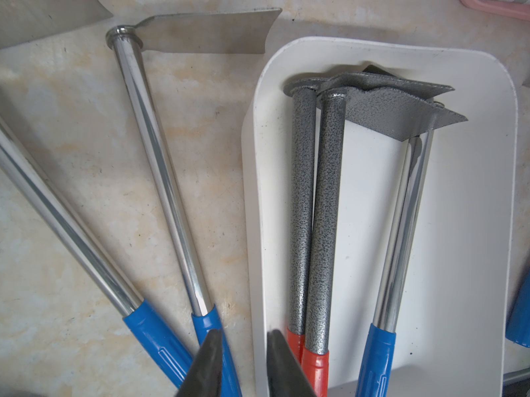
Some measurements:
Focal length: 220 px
1. If this photo were rotated a full 360 degrees, would the speckled rough-coated shaft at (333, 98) end up to the left or right of the blade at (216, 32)?
Right
2. Annotating this image, I draw a line starting at the gripper and ending at the speckled rough-coated shaft. Does it head right or left?
Right
